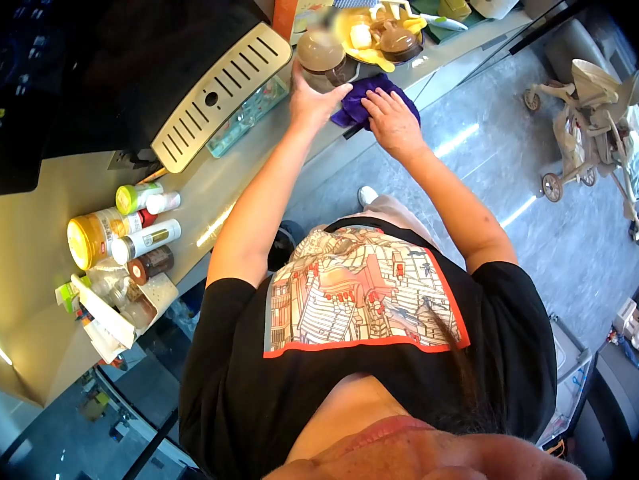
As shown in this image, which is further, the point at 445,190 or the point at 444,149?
the point at 444,149

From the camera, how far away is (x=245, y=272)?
0.316 meters

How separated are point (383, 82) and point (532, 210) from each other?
53.26 inches

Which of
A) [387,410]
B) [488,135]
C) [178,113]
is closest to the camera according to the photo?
[387,410]

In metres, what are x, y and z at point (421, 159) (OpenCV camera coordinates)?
(0.177, -0.139, 0.385)

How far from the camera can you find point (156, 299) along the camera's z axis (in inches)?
21.40

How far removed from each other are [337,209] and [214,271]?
3.552 ft

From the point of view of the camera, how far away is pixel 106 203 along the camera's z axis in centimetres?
42.6

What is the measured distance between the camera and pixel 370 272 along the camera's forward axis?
0.906ft

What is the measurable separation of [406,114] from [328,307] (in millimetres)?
355

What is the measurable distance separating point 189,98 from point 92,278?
60.0cm

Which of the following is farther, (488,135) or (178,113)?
(488,135)

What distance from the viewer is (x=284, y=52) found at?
0.272 meters

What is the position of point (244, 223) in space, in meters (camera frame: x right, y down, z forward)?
(-0.105, -0.023, 0.335)

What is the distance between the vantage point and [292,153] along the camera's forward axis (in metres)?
0.357

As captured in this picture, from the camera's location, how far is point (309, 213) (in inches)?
55.01

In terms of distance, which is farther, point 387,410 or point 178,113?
point 178,113

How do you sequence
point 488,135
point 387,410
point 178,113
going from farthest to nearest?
point 488,135 > point 178,113 > point 387,410

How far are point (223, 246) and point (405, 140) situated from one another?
0.343 metres

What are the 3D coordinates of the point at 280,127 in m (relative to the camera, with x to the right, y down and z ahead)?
(-0.078, -0.233, 0.465)

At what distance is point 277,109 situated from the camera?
45.4 centimetres

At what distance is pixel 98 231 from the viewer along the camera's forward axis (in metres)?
0.380

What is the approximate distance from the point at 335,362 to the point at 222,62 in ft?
1.387
